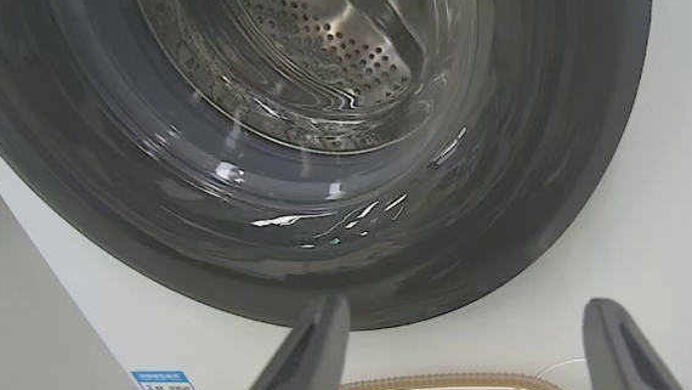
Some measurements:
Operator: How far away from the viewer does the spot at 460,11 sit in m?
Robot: I'd say 0.38 m.
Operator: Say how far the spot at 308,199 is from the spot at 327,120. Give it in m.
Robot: It's about 0.06 m.
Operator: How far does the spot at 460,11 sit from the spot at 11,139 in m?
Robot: That's roughly 0.35 m.
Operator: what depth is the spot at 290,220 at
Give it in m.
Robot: It's about 0.48 m away.
